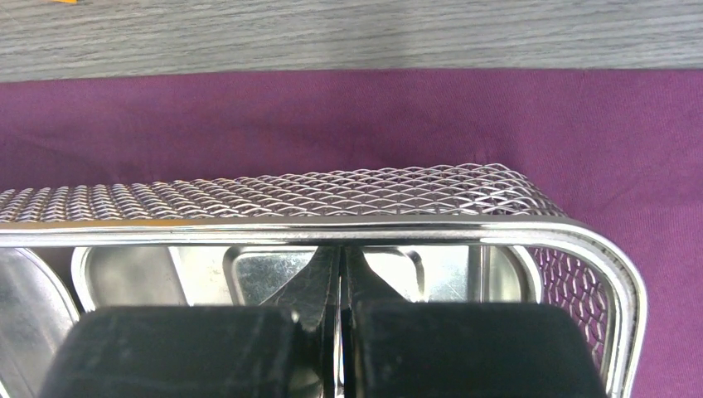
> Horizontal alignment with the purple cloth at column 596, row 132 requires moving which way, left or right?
right
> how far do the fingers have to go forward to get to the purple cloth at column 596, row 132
0.8 in
